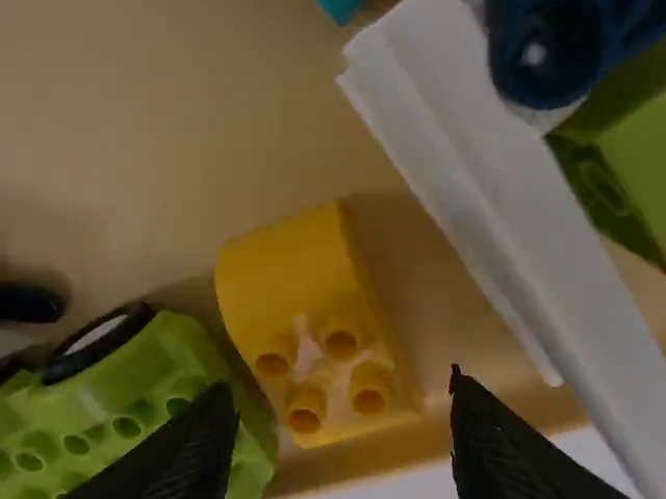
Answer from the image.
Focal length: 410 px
Prompt: How would you describe where the studded block seen at (312, 323) is, relative to the fingers, on all three gripper axes, in m?
Response: Left 0.007 m, up 0.019 m, forward 0.004 m

